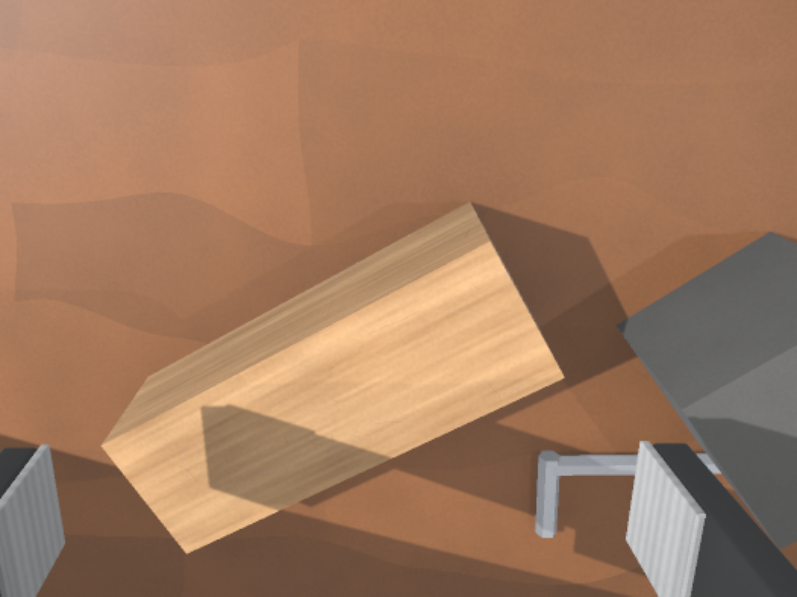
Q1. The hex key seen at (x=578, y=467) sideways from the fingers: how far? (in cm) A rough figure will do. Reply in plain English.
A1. The lateral offset of the hex key seen at (x=578, y=467) from the gripper fingertips is 6 cm to the right.

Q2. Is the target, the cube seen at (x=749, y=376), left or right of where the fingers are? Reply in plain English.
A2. Horizontally, the cube seen at (x=749, y=376) is offset from the gripper to the right.

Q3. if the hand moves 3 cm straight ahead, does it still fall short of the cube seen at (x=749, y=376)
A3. Nope.

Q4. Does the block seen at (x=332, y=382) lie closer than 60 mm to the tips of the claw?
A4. Yep.

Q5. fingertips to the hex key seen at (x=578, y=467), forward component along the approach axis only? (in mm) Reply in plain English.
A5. The along-axis distance from the fingertips to the hex key seen at (x=578, y=467) works out to 50 mm.

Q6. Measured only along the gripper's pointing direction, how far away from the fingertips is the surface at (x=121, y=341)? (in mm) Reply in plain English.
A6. To be level with the surface at (x=121, y=341), the gripper must still advance 61 mm.

